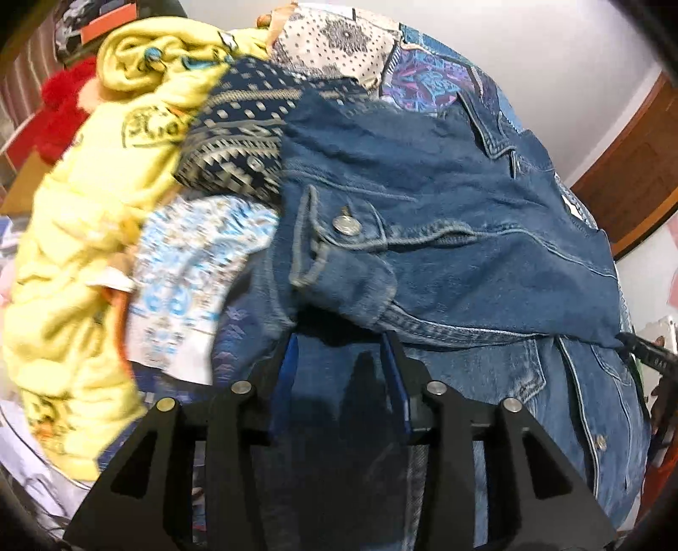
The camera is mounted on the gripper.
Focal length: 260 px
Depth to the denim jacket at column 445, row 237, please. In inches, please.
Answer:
6.7 inches
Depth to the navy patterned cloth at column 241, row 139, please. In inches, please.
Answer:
7.4 inches
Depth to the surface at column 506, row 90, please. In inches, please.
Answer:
41.1 inches
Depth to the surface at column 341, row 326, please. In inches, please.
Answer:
5.9 inches
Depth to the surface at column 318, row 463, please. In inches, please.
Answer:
4.2 inches
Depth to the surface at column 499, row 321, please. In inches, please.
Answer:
5.9 inches
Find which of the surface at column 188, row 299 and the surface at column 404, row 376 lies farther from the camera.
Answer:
the surface at column 188, row 299
